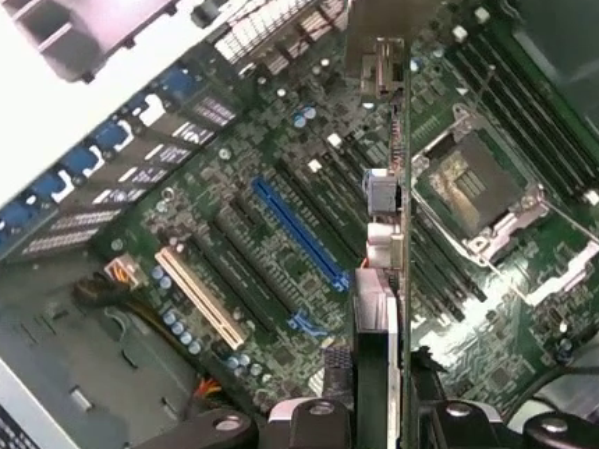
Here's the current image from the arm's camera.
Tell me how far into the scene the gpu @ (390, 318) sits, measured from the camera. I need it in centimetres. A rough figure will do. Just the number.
14

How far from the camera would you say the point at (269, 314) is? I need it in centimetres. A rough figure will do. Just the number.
40

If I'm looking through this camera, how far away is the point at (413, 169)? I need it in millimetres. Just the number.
382

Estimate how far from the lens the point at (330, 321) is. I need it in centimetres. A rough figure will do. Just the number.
40

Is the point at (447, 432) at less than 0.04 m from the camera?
Nope

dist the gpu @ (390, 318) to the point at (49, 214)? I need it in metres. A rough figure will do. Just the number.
0.22

